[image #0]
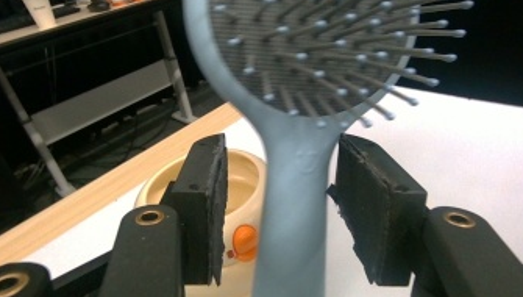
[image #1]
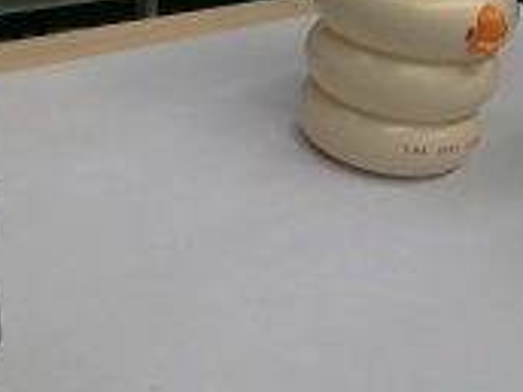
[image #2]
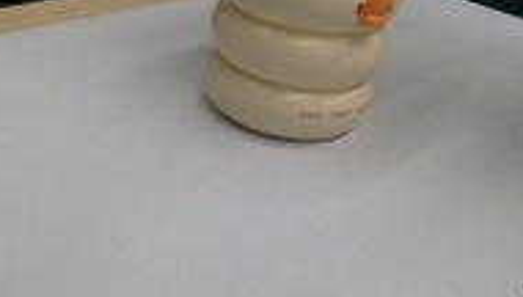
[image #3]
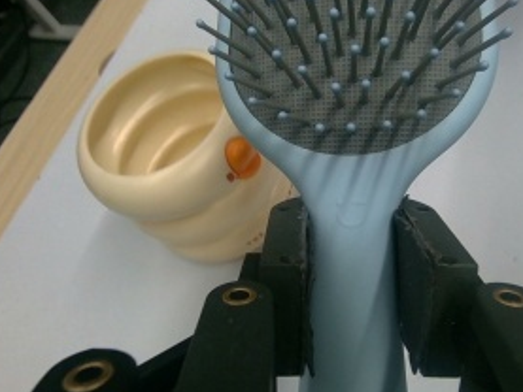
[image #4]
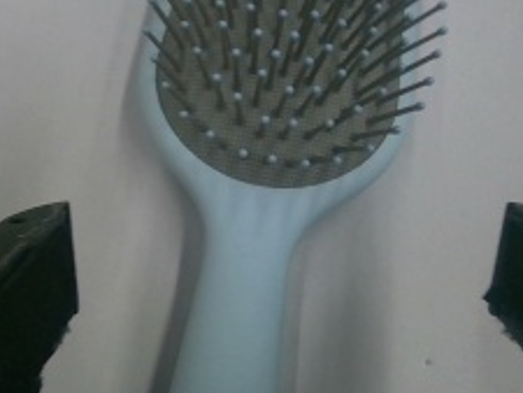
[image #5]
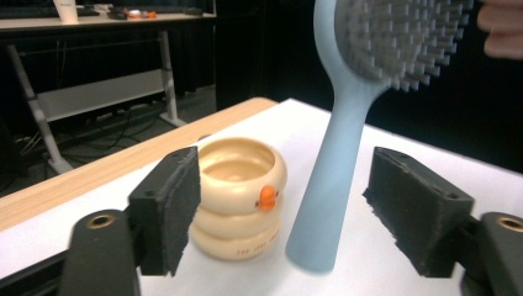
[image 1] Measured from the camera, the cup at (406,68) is 0.313 meters away.
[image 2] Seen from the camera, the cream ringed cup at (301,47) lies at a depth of 0.316 meters.
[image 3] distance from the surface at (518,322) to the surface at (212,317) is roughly 0.046 meters
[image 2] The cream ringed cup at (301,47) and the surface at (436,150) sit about 0.119 meters from each other.
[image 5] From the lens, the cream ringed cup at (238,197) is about 0.230 meters away.
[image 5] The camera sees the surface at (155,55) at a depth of 1.758 meters.
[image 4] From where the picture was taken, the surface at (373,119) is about 0.122 meters away.
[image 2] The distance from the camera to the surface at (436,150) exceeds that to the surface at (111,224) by 0.118 meters.
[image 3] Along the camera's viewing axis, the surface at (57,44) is 1.755 meters out.
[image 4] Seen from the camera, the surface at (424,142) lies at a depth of 0.149 meters.
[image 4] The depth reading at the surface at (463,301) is 0.137 meters.
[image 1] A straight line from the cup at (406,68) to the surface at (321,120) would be 0.054 meters long.
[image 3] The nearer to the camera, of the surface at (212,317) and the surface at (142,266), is the surface at (212,317).
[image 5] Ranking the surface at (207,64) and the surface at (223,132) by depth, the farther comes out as the surface at (207,64).
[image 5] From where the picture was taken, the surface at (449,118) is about 0.704 meters away.
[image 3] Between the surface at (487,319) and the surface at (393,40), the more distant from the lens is the surface at (393,40).
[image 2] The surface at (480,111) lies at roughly 0.440 meters from the camera.
